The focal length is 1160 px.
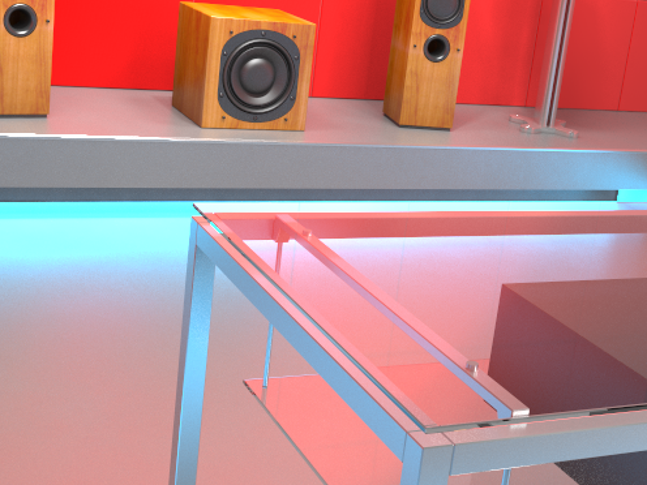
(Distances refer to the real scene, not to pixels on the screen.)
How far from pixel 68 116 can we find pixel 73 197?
0.25m

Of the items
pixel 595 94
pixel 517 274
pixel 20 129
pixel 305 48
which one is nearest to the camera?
pixel 517 274

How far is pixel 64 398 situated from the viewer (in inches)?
92.5

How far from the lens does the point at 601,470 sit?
1.11 m

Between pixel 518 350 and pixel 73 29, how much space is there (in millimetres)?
3424

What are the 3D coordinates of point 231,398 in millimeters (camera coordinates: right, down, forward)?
(-189, 323, 2426)

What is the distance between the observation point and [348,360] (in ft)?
3.05

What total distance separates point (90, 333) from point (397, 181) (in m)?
1.49

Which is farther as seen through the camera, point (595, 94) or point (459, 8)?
point (595, 94)

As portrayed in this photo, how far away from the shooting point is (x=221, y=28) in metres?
3.67

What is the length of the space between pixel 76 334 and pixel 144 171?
0.96 metres

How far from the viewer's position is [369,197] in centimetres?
410

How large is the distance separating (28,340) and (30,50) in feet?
4.09

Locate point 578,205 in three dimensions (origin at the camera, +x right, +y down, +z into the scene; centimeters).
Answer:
(32, -5, 146)

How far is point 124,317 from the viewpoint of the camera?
2795 millimetres

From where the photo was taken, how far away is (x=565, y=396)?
2.84 ft

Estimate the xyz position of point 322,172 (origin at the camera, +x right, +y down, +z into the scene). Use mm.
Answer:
(-1, -227, 3766)

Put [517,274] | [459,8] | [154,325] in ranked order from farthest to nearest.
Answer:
1. [459,8]
2. [154,325]
3. [517,274]

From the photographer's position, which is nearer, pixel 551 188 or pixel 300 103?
pixel 300 103

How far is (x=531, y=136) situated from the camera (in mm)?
4294

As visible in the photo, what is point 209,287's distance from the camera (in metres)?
1.28

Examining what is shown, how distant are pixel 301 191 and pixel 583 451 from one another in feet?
10.4

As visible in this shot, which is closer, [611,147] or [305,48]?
[305,48]
